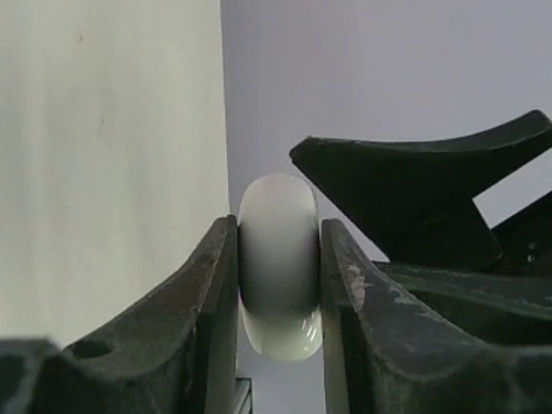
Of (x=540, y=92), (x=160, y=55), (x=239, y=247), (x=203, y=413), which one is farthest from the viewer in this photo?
(x=540, y=92)

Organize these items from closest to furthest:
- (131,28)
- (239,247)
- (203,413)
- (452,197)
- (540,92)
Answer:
(203,413) → (239,247) → (452,197) → (131,28) → (540,92)

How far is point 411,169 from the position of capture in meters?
0.266

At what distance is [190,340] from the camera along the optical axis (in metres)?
0.080

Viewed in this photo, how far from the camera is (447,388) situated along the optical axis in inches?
1.69

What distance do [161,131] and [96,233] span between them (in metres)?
0.148

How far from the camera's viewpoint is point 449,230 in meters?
0.277

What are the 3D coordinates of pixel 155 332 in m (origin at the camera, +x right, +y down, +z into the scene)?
(-0.017, 0.017, 0.084)

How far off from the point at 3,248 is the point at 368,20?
1.976 ft

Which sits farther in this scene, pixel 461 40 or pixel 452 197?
pixel 461 40

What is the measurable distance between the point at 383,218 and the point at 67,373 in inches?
9.87

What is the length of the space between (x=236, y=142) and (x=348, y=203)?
0.549 m

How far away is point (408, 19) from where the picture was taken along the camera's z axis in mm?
755

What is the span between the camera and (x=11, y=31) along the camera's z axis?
286mm

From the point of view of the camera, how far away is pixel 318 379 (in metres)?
0.853

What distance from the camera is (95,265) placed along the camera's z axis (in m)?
0.381

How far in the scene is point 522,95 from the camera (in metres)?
0.749

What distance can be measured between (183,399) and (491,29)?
0.778 metres

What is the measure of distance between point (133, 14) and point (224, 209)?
0.330m

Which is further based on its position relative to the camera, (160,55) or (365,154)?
(160,55)

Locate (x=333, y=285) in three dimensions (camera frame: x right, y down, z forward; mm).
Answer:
(10, 14, 108)

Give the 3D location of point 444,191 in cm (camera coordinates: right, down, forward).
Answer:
(7.8, -0.8, 27.4)

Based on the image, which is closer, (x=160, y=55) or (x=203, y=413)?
(x=203, y=413)
